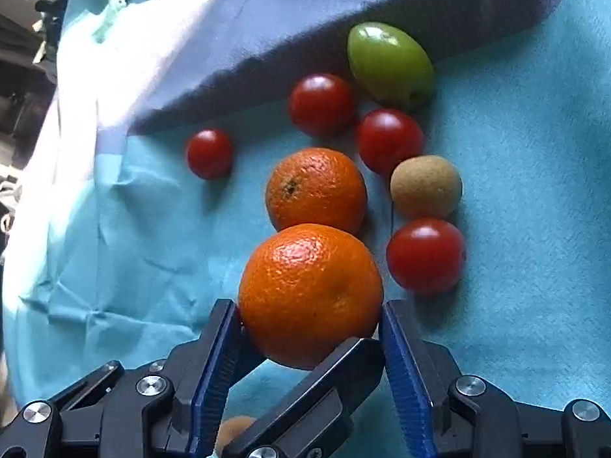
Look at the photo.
The green fruit @ (390, 63) vs the brown kiwi-like fruit @ (425, 185): smaller in real life is the brown kiwi-like fruit.
The answer for where the brown kiwi-like fruit @ (425, 185) is vertically in the image relative to the green fruit @ (390, 63) is down.
To bring the brown kiwi-like fruit @ (425, 185) to the horizontal middle of the image, push it to the left.
